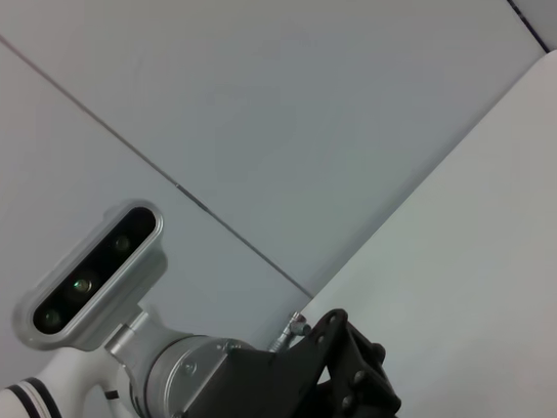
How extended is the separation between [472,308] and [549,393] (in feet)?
0.384

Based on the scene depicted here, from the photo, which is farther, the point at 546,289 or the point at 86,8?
the point at 86,8

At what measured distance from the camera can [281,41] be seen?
649 millimetres

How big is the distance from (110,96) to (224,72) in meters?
0.117

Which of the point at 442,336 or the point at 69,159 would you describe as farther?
the point at 69,159

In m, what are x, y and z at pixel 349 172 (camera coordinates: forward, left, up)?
(0.713, -0.082, 0.042)

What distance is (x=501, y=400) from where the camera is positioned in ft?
1.455

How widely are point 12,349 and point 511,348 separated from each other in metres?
0.506

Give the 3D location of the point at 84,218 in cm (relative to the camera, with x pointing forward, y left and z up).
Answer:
(65.2, 20.2, -1.0)

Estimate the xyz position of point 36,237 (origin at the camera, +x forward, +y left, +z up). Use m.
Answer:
(0.645, 0.248, -0.029)

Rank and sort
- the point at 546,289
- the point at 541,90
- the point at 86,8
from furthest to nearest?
1. the point at 541,90
2. the point at 86,8
3. the point at 546,289

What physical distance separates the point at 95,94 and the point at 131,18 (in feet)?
0.266

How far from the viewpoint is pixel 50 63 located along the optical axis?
0.602 m

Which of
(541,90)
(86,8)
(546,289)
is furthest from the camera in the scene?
(541,90)

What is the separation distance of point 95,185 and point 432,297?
0.355 m

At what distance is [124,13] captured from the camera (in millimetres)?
605

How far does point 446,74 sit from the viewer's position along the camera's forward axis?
705mm

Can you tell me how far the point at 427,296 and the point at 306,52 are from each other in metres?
0.282

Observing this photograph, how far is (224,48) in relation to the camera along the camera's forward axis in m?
0.637

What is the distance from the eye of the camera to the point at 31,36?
23.29 inches

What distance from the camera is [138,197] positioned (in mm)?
659

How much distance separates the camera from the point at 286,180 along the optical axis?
0.696 metres
